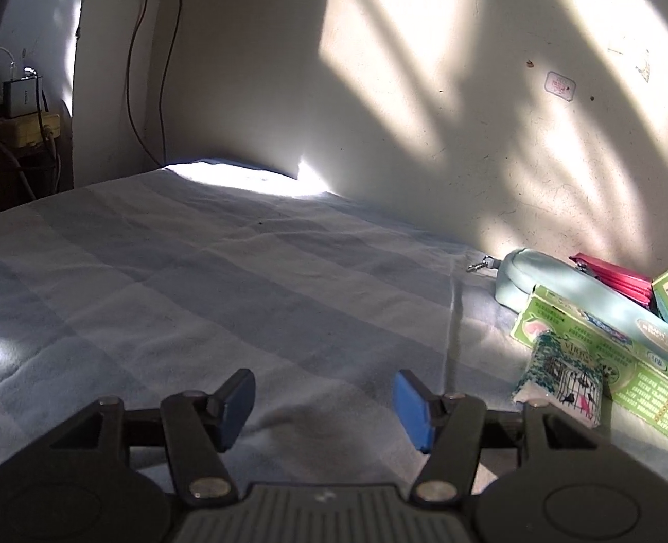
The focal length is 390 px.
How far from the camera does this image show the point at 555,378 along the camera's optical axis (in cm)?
19.2

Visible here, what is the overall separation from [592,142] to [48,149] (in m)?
0.66

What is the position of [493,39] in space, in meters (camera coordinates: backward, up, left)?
(-0.333, 0.251, -0.172)

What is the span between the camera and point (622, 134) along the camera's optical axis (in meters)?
0.31

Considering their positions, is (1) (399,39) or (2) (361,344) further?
(1) (399,39)

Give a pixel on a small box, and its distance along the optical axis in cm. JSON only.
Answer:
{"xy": [21, 97], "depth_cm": 34.4}

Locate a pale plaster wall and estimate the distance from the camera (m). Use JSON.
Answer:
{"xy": [435, 112], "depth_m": 0.395}

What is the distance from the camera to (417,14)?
0.35 m

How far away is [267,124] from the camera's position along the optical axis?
482 millimetres

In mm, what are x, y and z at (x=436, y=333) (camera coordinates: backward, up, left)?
(-250, -41, -69)

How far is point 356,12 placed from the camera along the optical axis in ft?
1.23

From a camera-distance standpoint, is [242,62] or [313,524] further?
[242,62]

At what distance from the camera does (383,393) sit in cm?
19.0

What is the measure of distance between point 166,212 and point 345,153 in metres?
0.23

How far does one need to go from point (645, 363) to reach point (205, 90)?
0.60 m

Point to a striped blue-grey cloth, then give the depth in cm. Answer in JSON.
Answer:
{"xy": [178, 287], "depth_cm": 23.4}

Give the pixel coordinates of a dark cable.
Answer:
(128, 60)

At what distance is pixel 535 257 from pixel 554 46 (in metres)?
0.23

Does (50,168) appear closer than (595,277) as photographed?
No

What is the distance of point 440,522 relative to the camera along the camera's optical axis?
52mm

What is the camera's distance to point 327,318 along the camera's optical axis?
0.783ft
